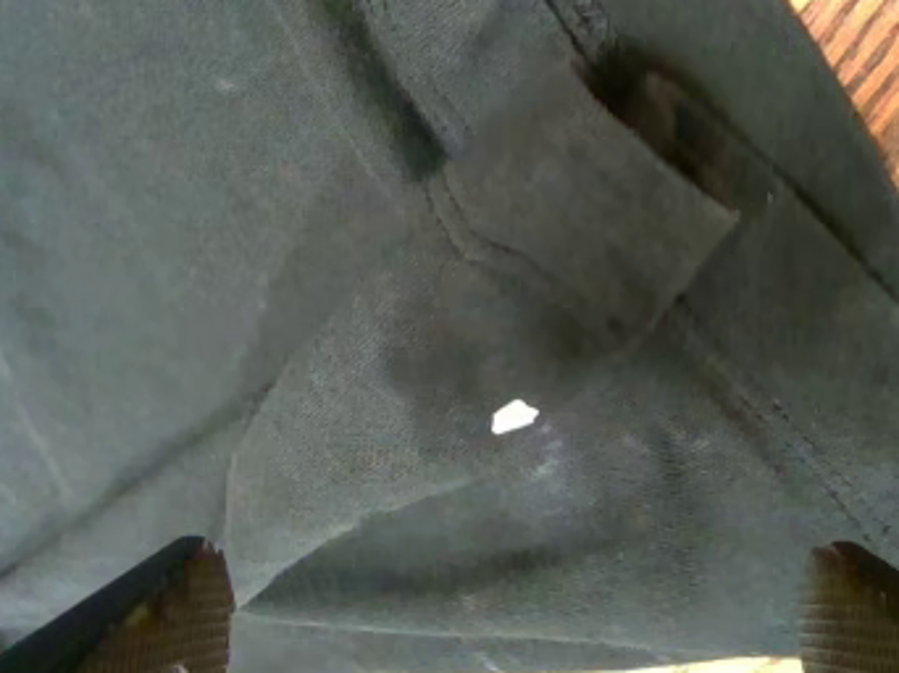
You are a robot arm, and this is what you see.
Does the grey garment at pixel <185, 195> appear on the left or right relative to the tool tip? left
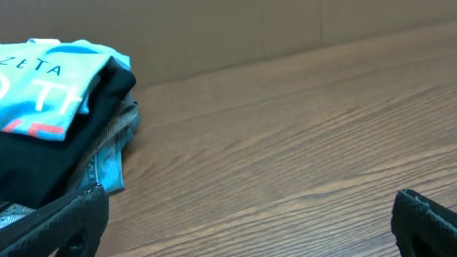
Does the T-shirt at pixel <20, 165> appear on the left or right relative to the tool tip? left
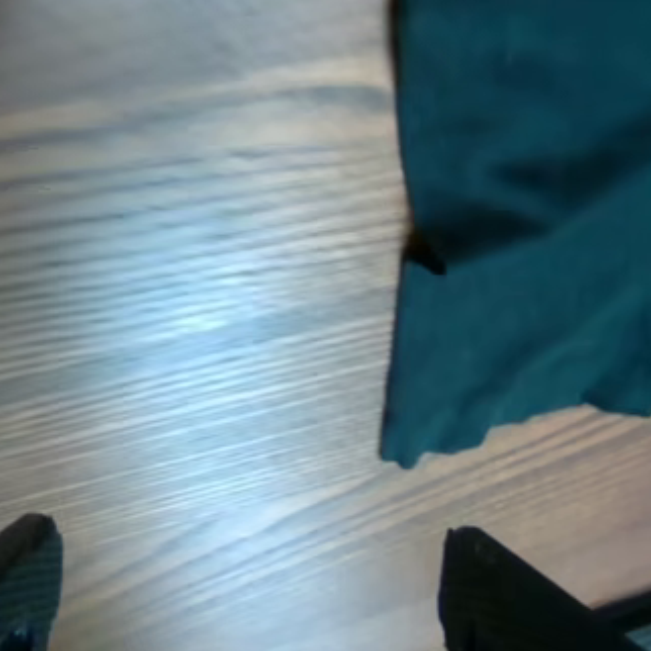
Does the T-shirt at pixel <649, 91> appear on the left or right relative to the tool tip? right
